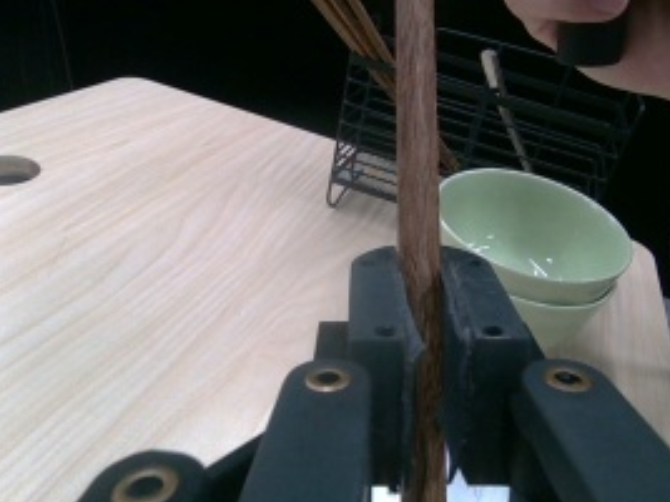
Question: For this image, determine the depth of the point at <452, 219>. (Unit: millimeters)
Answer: 360 millimeters

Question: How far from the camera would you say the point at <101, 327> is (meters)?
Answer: 0.311 meters

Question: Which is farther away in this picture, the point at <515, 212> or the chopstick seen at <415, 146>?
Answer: the point at <515, 212>

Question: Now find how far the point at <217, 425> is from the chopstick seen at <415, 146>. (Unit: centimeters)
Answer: 20.8 centimeters

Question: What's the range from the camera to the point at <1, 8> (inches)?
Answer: 51.1 inches

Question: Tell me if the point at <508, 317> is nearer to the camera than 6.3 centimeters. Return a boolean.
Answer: false

